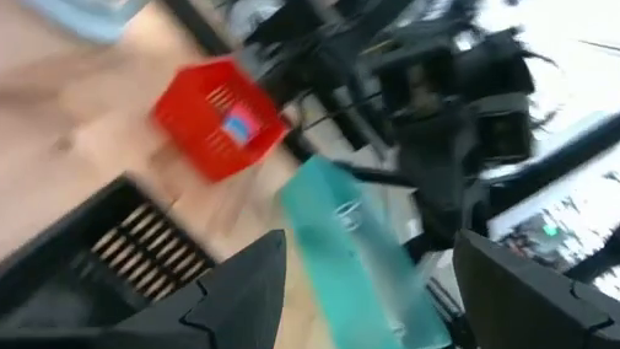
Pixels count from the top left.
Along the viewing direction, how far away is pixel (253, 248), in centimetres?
The estimated depth of pixel (253, 248) from the camera is 9.2 centimetres.

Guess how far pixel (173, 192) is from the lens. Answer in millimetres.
Pixel (173, 192) has a depth from the camera of 341 millimetres.

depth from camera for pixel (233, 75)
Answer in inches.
Measured from the camera, pixel (233, 75) is 19.2 inches away.

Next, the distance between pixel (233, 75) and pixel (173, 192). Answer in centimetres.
Pixel (233, 75) and pixel (173, 192) are 19.9 centimetres apart.

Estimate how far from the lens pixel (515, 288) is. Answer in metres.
The range from the camera to pixel (515, 288) is 0.074 metres.

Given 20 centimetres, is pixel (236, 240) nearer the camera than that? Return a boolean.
false

